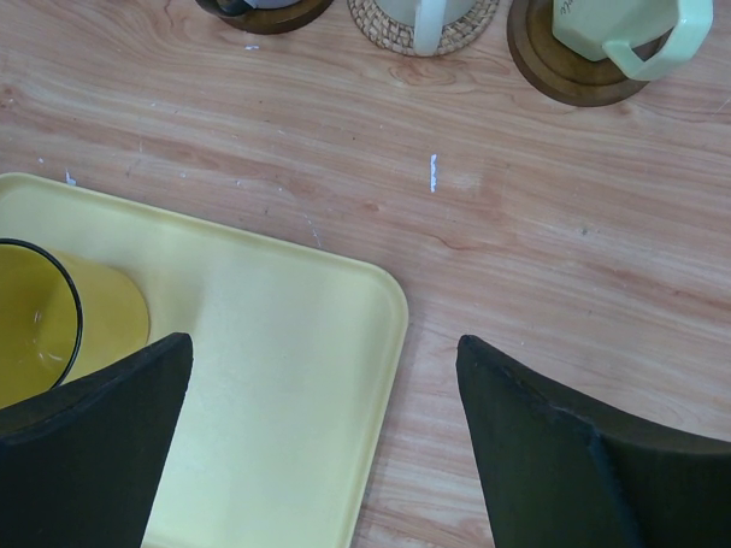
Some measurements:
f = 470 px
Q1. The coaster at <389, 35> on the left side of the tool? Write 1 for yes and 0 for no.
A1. 0

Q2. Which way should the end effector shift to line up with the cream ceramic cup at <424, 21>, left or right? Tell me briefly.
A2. right

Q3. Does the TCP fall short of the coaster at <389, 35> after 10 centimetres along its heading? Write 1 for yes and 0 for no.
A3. 1

